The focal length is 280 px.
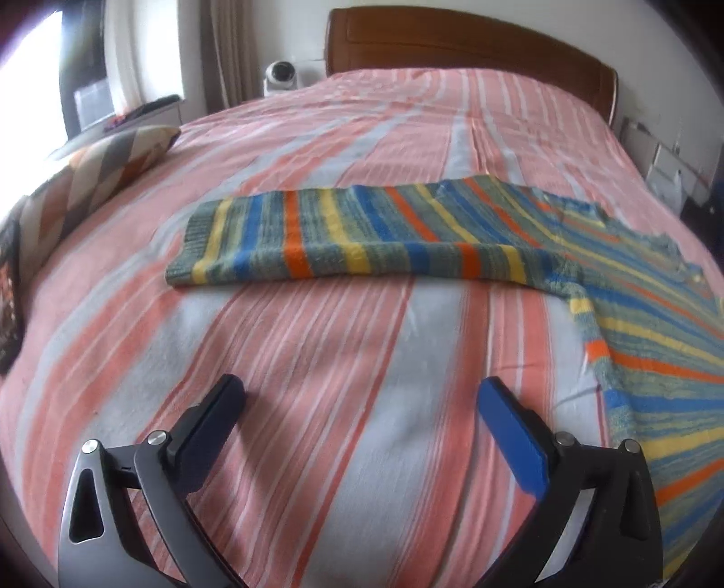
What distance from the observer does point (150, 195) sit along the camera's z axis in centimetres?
22.9

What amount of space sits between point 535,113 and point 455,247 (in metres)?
1.24

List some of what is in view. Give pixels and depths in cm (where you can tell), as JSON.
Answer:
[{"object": "patterned pillow", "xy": [91, 181]}, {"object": "wooden headboard", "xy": [453, 50]}, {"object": "small white fan", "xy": [282, 77], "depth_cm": 138.9}, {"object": "striped sweater", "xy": [453, 235]}]

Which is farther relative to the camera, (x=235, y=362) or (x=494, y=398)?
(x=235, y=362)

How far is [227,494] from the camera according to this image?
0.234ft

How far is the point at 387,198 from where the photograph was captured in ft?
0.66

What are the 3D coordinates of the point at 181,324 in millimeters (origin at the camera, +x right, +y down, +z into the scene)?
(-88, 13, 119)

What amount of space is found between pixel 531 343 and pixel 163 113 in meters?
2.09

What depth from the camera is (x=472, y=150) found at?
30.6 cm

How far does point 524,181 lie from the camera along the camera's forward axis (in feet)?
0.86

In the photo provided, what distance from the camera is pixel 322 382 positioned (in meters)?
0.10

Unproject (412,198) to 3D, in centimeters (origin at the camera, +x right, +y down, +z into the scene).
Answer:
(4.1, -7.7, 20.3)

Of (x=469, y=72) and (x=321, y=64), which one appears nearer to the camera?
(x=469, y=72)

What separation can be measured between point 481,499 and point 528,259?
0.13 m

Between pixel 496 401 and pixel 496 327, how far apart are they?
0.05 meters

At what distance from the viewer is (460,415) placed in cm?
9.3

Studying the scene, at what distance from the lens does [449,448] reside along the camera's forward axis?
8.5 centimetres

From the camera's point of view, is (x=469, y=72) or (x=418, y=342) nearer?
(x=418, y=342)
